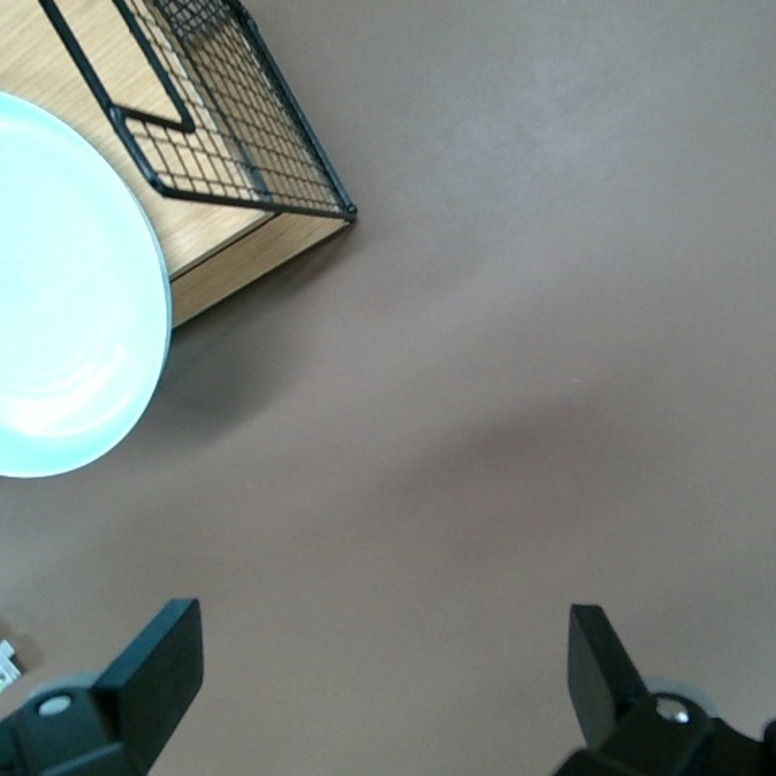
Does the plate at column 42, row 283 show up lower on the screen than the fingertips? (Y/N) N
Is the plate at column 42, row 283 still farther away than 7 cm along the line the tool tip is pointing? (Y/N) Y
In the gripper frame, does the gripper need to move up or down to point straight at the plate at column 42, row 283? up
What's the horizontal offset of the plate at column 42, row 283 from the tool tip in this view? 18.0 cm to the left
